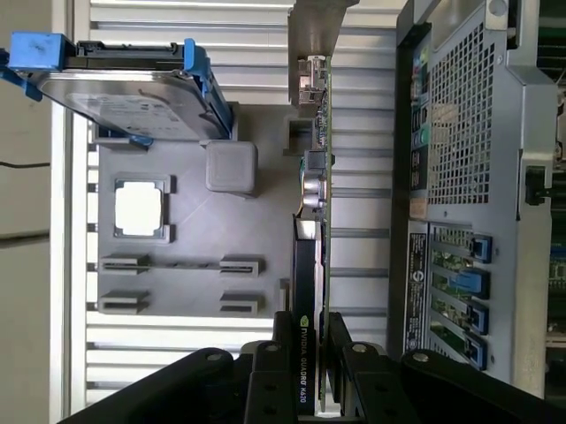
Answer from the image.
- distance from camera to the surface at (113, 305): 31.8cm
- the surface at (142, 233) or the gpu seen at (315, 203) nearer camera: The gpu seen at (315, 203)
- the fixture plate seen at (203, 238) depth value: 33.7cm
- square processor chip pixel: (139, 209)
